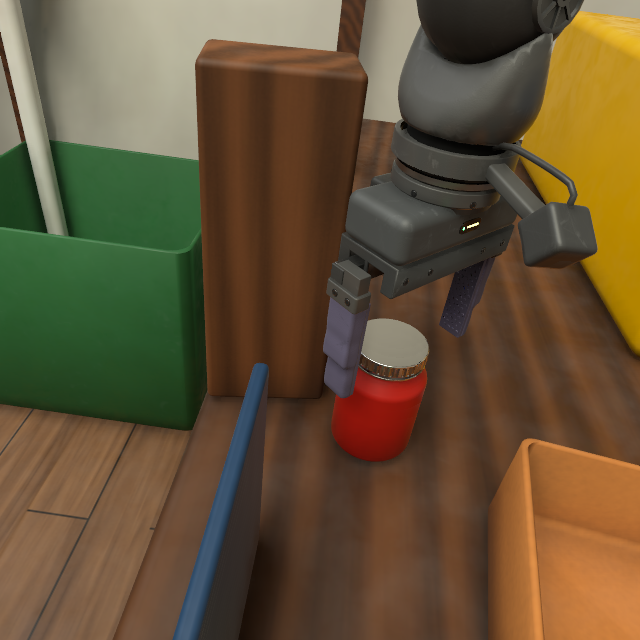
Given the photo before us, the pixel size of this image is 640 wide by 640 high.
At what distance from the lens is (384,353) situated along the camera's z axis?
371 millimetres

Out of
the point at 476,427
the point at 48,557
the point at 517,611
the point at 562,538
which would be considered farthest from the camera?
the point at 48,557

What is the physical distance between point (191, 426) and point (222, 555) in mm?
1258

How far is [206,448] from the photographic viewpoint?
413 millimetres

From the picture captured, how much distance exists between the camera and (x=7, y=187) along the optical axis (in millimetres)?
1394

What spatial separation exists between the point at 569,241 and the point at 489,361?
12.60 inches

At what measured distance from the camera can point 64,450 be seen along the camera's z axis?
4.321ft

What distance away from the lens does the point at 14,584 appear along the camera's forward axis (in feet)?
3.462

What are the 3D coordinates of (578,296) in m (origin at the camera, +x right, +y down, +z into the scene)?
(0.320, -0.029, 0.652)

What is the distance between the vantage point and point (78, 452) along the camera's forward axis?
1.317 m

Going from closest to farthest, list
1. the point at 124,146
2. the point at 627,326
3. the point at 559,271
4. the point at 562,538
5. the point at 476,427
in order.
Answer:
the point at 562,538 < the point at 476,427 < the point at 627,326 < the point at 559,271 < the point at 124,146

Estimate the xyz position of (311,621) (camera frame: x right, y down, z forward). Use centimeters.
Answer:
(-0.5, 18.3, 32.0)

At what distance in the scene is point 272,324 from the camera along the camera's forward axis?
41.0 centimetres

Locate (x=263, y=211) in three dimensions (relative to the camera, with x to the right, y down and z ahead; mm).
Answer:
(-38, -72, 351)

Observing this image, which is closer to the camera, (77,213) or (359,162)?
(359,162)

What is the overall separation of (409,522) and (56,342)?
1116 mm

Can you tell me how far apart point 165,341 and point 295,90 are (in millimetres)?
990

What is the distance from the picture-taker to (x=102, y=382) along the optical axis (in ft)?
4.327

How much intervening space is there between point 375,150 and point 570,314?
529 mm

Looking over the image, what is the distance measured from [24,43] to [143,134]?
46.7cm

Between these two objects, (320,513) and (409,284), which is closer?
(409,284)

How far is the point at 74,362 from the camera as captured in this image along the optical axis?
128.6 centimetres

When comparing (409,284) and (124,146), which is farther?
(124,146)
